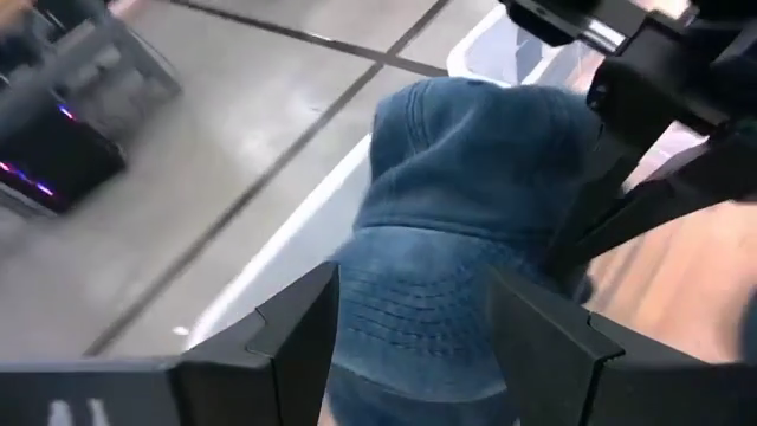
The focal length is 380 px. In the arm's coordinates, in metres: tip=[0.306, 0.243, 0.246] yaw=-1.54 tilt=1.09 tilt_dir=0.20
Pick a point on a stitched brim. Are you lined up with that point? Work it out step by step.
Stitched brim: at (413, 320)
Going straight down, the gripper lands at: (450, 352)
Error right in the picture ≈ -0.012 m
Error up in the picture ≈ 0.011 m
Picture right, in the arm's axes = (cos(yaw), sin(yaw)) = (cos(-1.54), sin(-1.54)) = (0.031, -1.000)
Picture up, in the arm's axes = (-sin(yaw), cos(yaw)) = (1.000, 0.031)
Move = error right × picture right + error up × picture up = -0.012 × (0.031, -1.000) + 0.011 × (1.000, 0.031) = (0.011, 0.012) m
Target = tip + move = (0.306, 0.243) + (0.011, 0.012) = (0.317, 0.255) m
Length of the move = √(0.011² + 0.012²) = 0.016 m
Lined up (within 0.02 m)? 0.016 < 0.02, so yes
